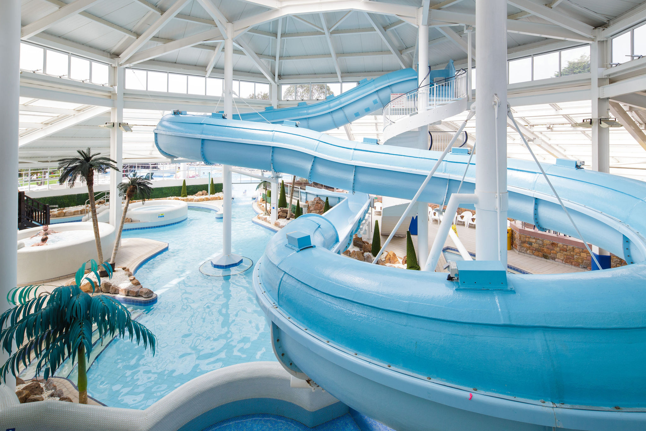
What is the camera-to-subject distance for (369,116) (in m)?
17.0

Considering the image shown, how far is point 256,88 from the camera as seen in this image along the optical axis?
16.6 m

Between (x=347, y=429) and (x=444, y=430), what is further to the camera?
(x=347, y=429)

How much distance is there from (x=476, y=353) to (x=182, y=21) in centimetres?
1386

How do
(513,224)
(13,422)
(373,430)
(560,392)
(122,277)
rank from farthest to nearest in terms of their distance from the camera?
(513,224) > (122,277) > (373,430) > (13,422) > (560,392)

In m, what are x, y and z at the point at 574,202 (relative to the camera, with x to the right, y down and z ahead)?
(2.93, -0.15, 4.07)

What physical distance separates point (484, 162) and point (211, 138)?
594cm

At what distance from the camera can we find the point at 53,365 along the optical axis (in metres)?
4.02

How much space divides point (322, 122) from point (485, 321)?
402 inches

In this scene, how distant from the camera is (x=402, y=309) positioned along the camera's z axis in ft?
7.81

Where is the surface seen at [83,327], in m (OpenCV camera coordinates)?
(-2.84, 1.33, 4.14)

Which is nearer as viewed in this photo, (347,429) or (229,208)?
(347,429)

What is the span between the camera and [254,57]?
1288cm

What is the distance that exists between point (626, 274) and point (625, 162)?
1530cm

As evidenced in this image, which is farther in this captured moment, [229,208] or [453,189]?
[229,208]

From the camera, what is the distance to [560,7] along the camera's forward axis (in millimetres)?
8430

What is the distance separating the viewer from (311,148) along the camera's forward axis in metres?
6.74

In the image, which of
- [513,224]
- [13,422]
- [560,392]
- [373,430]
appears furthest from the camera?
[513,224]

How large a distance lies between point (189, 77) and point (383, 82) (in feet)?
28.8

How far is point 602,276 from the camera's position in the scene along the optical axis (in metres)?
2.35

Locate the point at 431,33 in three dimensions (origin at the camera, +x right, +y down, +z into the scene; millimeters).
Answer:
(3897, -6535, 12570)

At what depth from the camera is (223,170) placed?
10.5m

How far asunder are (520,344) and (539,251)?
1134cm
